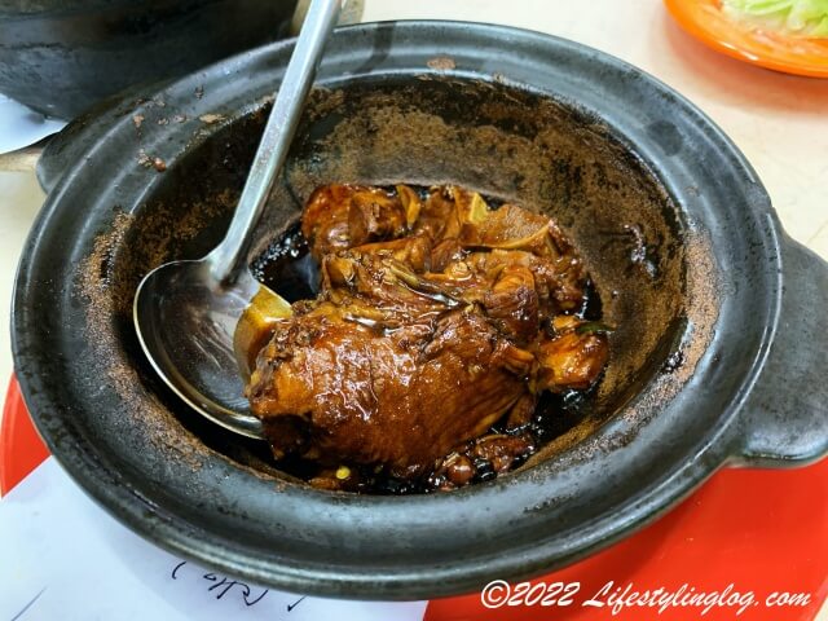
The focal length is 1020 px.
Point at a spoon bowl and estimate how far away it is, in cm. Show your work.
Position in the image: (197, 338)
Edge pixels: (170, 263), (237, 432)
Span in pixels = √((237 − 170)² + (432 − 263)²) = 182 px
Physical span ≈ 5.6 cm
Distance from the camera = focal length × physical span / span in pixels = 1020 × 5.6 / 182 = 31.4 cm
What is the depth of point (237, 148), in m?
0.344
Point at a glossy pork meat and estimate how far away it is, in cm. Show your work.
Position in the image: (423, 335)
Edge pixels: (263, 421), (576, 255)
Span in pixels = √((576 − 263)² + (421 − 255)²) = 354 px
Physical span ≈ 10.2 cm
Distance from the camera = focal length × physical span / span in pixels = 1020 × 10.2 / 354 = 29.4 cm
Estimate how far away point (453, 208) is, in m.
0.353
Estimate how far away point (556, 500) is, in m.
0.254
